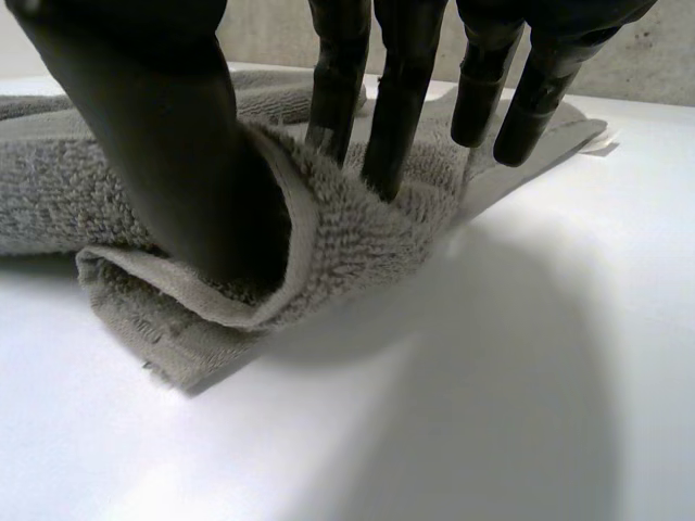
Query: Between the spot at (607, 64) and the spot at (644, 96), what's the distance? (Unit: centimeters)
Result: 6.2
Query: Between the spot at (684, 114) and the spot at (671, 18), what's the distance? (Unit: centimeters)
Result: 12.8
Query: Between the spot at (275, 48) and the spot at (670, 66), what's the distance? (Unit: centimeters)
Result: 64.7
